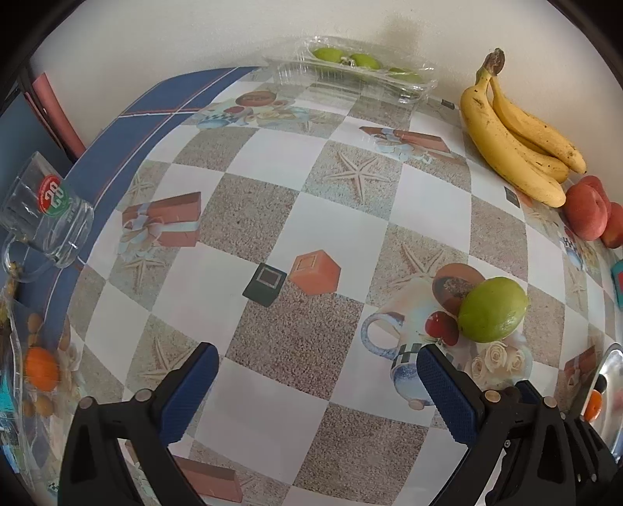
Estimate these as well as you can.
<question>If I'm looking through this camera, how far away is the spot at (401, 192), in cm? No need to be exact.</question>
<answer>About 17 centimetres.</answer>
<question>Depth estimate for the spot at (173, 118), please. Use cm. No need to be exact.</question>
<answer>About 23 centimetres.</answer>
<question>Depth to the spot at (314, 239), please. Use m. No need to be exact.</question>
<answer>About 0.16 metres.</answer>
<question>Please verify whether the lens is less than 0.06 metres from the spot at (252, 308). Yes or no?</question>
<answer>No.</answer>
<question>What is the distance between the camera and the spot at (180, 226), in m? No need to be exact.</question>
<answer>About 0.16 metres.</answer>
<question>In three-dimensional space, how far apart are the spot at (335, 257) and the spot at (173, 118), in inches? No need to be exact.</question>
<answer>About 11 inches.</answer>
